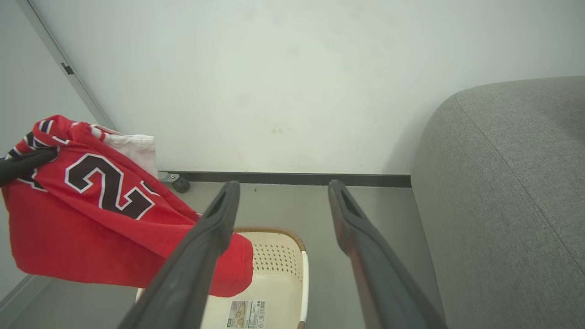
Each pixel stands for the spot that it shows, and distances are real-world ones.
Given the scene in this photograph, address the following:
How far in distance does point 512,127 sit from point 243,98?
57.7 centimetres

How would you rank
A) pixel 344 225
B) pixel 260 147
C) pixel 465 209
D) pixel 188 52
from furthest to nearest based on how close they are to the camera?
pixel 260 147 > pixel 188 52 > pixel 465 209 > pixel 344 225

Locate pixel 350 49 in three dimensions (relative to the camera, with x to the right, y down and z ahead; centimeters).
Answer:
(12.7, -29.4, 48.9)

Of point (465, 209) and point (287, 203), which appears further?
point (287, 203)

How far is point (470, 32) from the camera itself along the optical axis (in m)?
0.413

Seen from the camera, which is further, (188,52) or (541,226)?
(188,52)

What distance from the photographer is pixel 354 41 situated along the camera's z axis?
478 millimetres

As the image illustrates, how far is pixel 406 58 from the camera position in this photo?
47.3 cm

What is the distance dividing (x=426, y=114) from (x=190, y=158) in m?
0.779

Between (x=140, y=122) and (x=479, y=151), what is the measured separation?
0.944m

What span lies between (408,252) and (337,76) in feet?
1.503

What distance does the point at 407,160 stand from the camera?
634 millimetres

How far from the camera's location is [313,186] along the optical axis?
0.776 meters

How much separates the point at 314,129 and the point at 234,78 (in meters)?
0.256

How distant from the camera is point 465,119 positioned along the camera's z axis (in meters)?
0.358

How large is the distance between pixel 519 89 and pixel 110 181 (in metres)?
0.584

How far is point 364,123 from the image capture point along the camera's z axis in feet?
1.945

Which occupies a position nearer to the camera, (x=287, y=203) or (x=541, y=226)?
(x=541, y=226)

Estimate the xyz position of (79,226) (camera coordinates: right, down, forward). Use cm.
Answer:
(-20.1, 4.1, 20.4)

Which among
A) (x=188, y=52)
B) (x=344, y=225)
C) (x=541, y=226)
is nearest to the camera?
(x=344, y=225)

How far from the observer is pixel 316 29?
48.1cm

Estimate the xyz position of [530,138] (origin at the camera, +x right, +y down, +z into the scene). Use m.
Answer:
(0.289, -0.054, 0.260)

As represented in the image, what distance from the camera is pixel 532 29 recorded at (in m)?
0.382
